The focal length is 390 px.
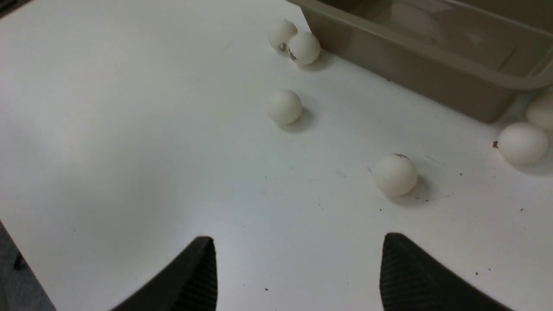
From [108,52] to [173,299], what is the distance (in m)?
0.585

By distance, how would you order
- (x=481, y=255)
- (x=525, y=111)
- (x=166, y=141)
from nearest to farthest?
(x=481, y=255) → (x=525, y=111) → (x=166, y=141)

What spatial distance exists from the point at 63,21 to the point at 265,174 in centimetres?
48.3

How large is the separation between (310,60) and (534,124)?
0.251 m

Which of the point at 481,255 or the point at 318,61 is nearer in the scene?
the point at 481,255

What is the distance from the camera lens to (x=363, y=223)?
14.35 inches

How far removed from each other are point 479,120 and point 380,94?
10.8 cm

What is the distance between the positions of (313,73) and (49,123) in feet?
1.136

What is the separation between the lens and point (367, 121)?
0.432m

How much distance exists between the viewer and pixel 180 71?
20.92 inches

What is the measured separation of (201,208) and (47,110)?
0.288 metres

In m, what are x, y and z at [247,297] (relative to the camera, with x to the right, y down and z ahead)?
(-0.032, 0.119, 0.344)

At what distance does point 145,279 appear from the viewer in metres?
0.367

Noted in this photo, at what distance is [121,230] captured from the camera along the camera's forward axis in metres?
0.401

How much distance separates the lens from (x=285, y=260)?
357 millimetres

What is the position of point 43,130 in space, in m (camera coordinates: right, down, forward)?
(-0.309, -0.041, 0.505)

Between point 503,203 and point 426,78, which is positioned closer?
point 503,203

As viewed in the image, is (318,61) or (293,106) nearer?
(293,106)

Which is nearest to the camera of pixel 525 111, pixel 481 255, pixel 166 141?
pixel 481 255

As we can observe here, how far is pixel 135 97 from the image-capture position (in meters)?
0.515

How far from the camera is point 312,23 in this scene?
1.544 feet

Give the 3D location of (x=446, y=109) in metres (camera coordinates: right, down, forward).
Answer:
(0.174, -0.057, 0.425)

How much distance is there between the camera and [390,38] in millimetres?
377
